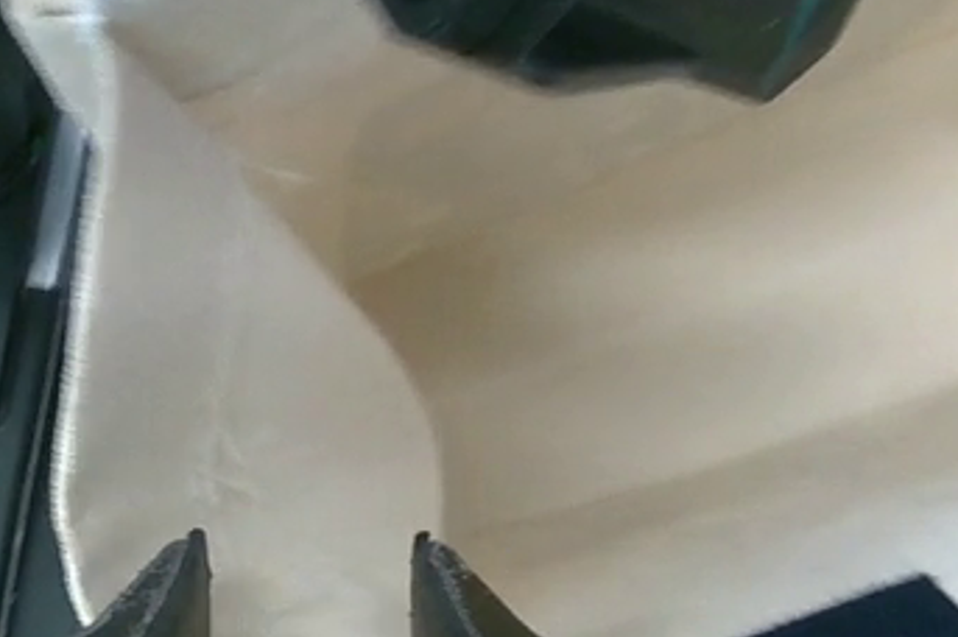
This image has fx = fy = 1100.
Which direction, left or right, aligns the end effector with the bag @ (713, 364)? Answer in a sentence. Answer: To bring the tool in line with the bag @ (713, 364), nudge it right.
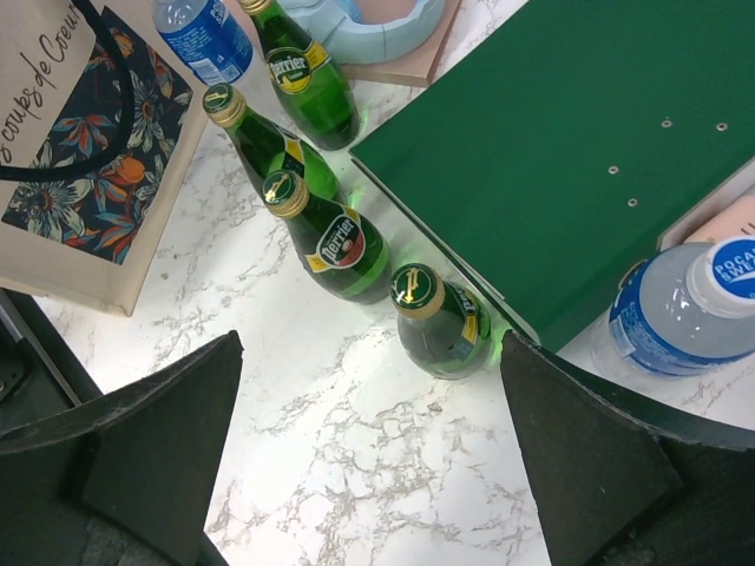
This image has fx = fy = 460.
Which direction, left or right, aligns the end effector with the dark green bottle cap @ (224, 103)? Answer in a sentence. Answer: To bring the tool in line with the dark green bottle cap @ (224, 103), nudge it left.
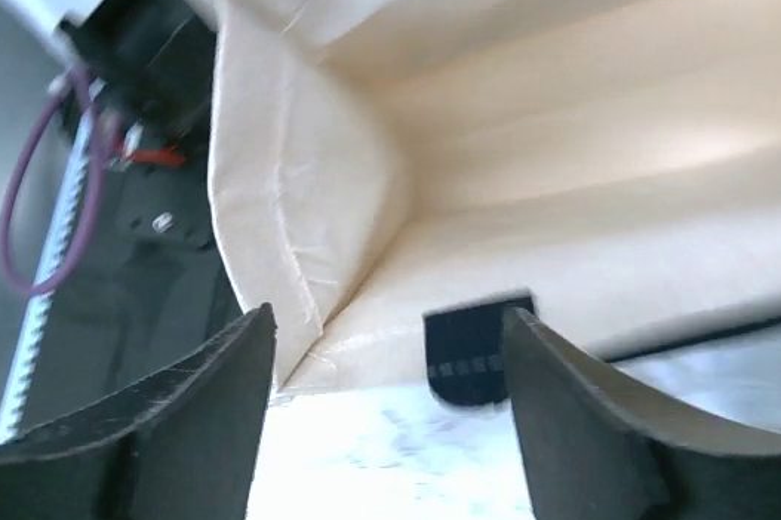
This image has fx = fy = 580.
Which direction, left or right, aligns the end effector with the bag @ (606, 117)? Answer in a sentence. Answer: To bring the tool in line with the bag @ (606, 117), nudge it right.
